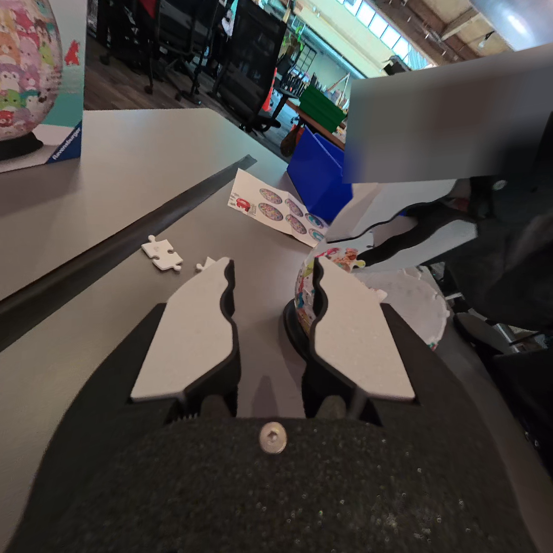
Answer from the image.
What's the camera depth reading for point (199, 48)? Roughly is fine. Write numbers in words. Two hundred sixty-four centimetres
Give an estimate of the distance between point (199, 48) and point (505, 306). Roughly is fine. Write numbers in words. Three hundred seventy-two centimetres
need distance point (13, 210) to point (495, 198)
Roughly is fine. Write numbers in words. Thirty-two centimetres
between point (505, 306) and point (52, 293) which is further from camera Point (505, 306)
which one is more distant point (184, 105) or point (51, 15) Point (184, 105)
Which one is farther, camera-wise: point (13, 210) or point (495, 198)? Point (13, 210)
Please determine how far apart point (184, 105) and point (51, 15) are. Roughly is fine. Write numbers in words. Three hundred one centimetres
